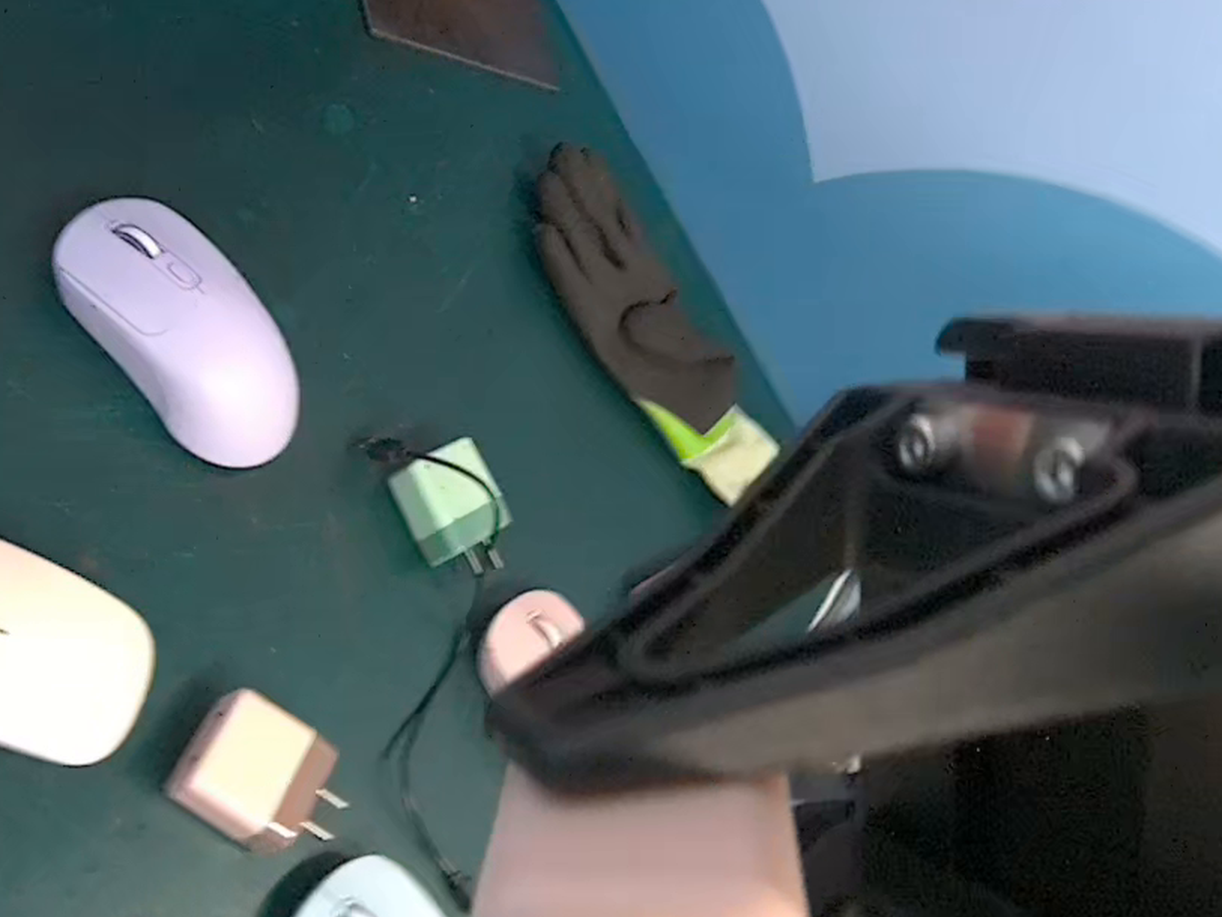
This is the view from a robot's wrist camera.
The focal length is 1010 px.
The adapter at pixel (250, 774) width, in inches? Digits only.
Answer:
1.9
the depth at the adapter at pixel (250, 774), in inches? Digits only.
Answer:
14.4
